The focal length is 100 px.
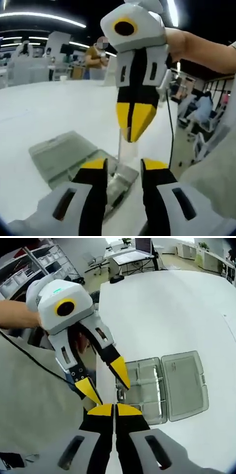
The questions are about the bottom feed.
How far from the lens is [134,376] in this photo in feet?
0.95

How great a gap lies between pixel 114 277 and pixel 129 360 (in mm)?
581

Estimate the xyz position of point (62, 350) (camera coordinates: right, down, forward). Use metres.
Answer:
(-0.081, -0.009, 0.136)

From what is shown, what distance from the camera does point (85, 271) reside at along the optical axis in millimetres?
3029

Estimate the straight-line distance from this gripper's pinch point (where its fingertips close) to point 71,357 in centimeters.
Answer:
8.7

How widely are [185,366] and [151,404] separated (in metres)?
0.14

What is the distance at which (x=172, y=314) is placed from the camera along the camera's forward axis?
1.096 feet

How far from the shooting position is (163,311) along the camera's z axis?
352 mm

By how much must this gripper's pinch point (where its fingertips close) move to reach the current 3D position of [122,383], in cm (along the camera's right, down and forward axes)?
(0.5, -1.7, 2.3)

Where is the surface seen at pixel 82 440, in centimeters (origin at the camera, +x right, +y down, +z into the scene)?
(-2.1, 5.5, 4.8)

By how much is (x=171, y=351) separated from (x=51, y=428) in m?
0.36

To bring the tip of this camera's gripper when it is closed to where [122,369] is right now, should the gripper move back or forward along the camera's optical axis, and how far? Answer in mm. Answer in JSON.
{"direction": "forward", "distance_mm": 22}

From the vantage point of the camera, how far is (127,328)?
1.207 ft

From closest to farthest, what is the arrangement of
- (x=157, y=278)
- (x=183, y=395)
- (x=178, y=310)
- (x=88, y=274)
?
(x=183, y=395)
(x=178, y=310)
(x=157, y=278)
(x=88, y=274)

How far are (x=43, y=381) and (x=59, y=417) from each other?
88 millimetres

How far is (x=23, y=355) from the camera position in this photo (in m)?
0.16

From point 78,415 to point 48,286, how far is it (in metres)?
0.28

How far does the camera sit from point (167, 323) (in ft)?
1.07

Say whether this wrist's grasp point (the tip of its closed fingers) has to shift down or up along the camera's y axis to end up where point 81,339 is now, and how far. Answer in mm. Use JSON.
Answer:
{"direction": "up", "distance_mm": 87}

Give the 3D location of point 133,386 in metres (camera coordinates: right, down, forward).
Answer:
(0.044, 0.084, 0.279)

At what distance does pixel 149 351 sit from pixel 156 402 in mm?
152

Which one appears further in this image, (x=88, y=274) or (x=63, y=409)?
(x=88, y=274)

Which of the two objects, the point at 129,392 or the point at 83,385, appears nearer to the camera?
the point at 83,385

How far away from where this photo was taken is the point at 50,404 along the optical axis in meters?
0.17

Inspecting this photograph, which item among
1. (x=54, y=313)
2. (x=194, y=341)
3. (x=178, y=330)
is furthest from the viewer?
(x=178, y=330)

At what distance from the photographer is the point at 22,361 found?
14.8cm

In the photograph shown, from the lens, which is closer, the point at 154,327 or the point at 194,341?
the point at 194,341
